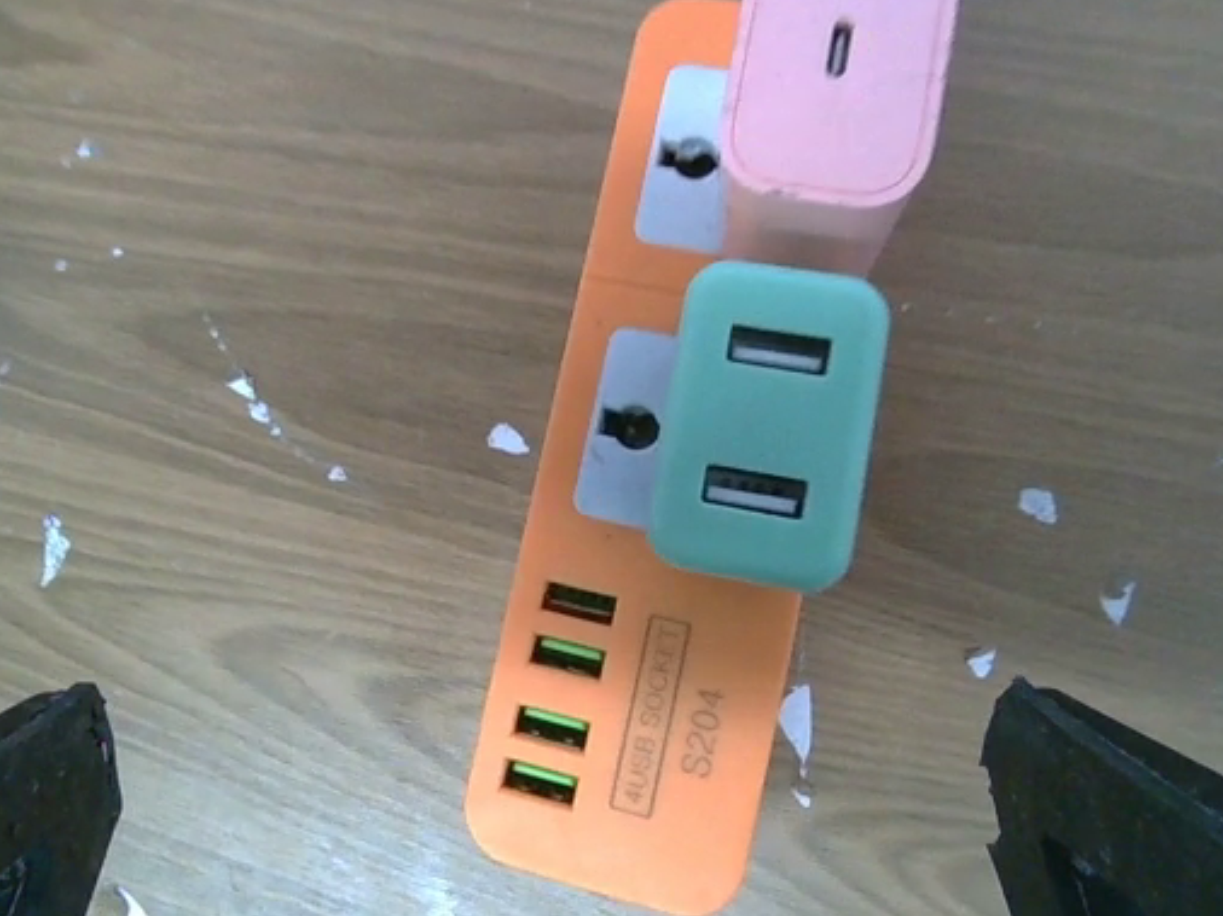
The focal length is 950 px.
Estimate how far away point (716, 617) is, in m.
0.16
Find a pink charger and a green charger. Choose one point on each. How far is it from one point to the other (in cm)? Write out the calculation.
Pink charger: at (837, 80), depth ≈ 12.3 cm
Green charger: at (784, 346), depth ≈ 12.0 cm
Offset in the image plane ≈ 3.6 cm
Depth offset = 12.3 - 12.0 = 0.3 cm
Straight-line distance = √(offset in the image plane² + depth offset²) = √(3.6² + 0.3²) = 3.6 cm
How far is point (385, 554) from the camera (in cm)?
20.3
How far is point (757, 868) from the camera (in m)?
0.18
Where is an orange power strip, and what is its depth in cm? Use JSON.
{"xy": [639, 682], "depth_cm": 15.9}
